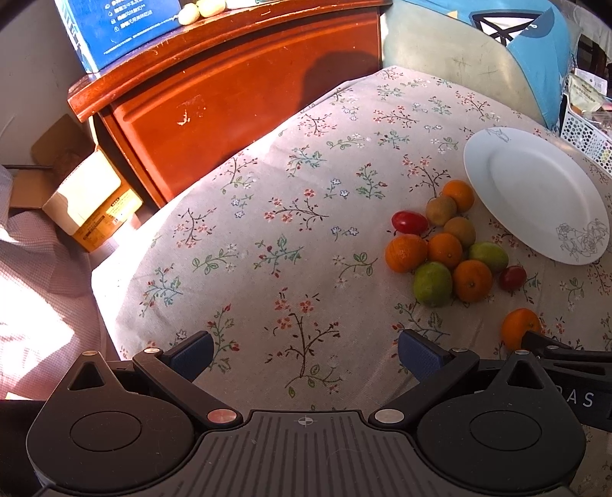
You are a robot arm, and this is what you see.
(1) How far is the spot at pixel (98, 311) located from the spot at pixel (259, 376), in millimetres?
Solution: 372 millimetres
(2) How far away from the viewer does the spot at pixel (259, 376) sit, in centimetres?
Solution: 18.3 centimetres
